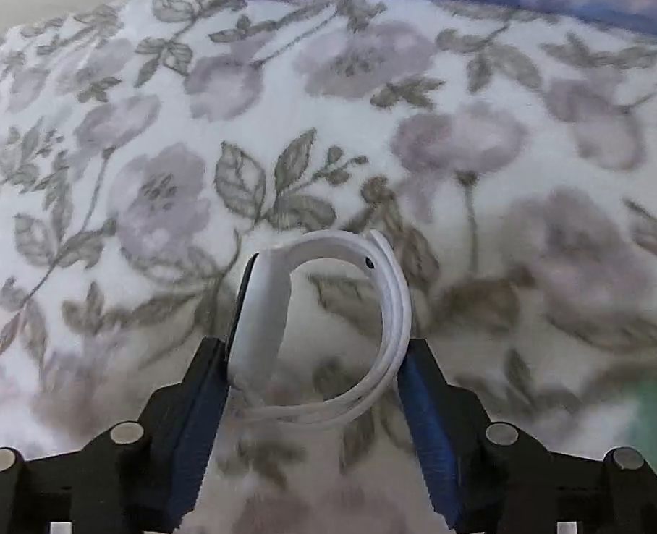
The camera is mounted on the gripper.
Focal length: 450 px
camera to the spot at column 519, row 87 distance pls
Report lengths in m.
Looks like 0.204m.
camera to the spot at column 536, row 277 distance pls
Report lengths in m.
Looks like 0.169m.
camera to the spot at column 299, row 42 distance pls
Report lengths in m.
Looks like 0.243m.
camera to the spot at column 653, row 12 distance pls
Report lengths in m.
Looks like 0.185m.
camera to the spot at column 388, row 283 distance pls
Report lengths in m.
Looks like 0.129m.
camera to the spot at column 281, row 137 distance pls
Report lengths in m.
Looks like 0.222m.
